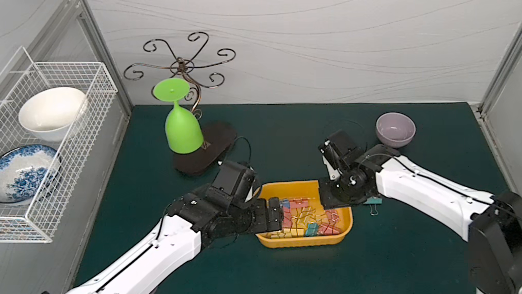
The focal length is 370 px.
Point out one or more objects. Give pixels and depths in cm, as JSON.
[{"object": "green plastic wine glass", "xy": [184, 134], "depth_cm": 87.0}, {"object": "purple ceramic bowl", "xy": [395, 129], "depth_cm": 114.9}, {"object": "black metal cup stand", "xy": [218, 137], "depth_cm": 113.9}, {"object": "blue patterned plate", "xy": [16, 173], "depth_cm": 65.9}, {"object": "white wire basket", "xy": [20, 159], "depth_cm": 65.5}]
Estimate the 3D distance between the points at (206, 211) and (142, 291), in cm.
14.1
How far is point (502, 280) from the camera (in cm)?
48.7
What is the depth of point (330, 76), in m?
1.197
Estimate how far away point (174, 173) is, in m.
1.080
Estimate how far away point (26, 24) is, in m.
0.791
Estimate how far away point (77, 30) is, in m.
0.989
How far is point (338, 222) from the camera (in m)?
0.970
